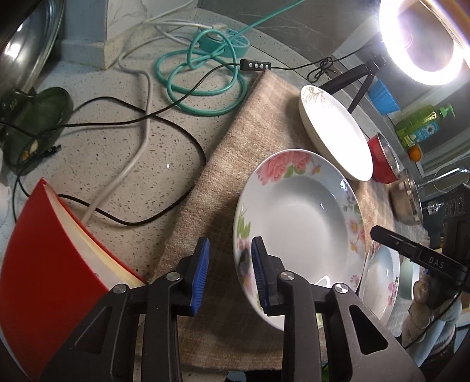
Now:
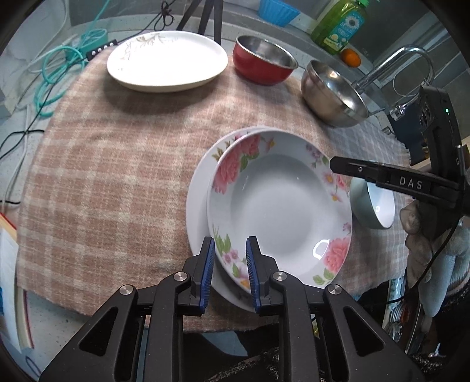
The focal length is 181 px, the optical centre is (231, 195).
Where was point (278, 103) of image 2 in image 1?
[380, 198]
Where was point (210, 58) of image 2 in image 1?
[356, 144]
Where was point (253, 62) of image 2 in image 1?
[384, 166]
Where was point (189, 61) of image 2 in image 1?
[340, 137]
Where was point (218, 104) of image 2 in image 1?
[361, 195]
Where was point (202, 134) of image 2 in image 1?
hidden
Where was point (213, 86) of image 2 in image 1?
hidden
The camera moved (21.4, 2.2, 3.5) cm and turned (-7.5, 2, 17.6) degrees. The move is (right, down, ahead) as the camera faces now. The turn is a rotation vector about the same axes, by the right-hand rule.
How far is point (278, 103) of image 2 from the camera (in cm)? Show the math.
Same point in image 1: (380, 198)
Lens distortion: too large to triangulate
Estimated depth ~ 25.7 cm
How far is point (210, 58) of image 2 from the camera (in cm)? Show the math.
Same point in image 1: (356, 144)
Lens distortion: too large to triangulate
Estimated depth ~ 22.7 cm
